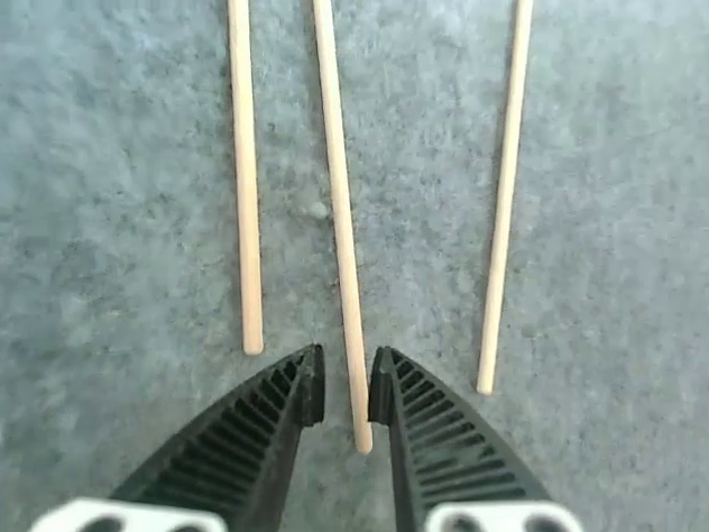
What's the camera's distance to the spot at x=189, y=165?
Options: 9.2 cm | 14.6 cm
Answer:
14.6 cm
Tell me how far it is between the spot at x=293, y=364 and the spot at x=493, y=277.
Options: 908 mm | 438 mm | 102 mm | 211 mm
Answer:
102 mm
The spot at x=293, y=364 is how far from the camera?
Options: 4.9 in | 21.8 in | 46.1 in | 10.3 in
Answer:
4.9 in
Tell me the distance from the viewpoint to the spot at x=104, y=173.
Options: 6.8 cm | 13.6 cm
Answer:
13.6 cm
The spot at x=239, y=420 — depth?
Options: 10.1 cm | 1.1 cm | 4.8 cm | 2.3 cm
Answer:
10.1 cm
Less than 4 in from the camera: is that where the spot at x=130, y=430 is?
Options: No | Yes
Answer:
No
